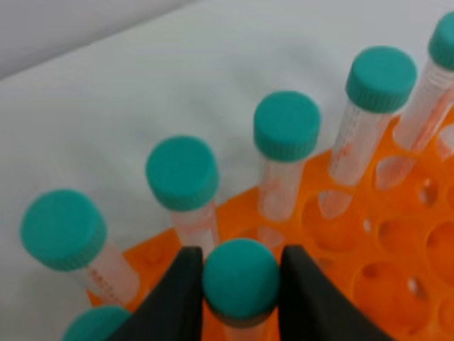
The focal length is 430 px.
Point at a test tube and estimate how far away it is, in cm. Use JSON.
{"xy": [242, 277], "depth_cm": 10.8}
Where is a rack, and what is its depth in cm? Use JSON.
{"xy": [396, 270], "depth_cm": 17.9}
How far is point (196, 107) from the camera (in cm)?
28.1
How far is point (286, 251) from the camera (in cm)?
11.6
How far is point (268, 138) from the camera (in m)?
0.118
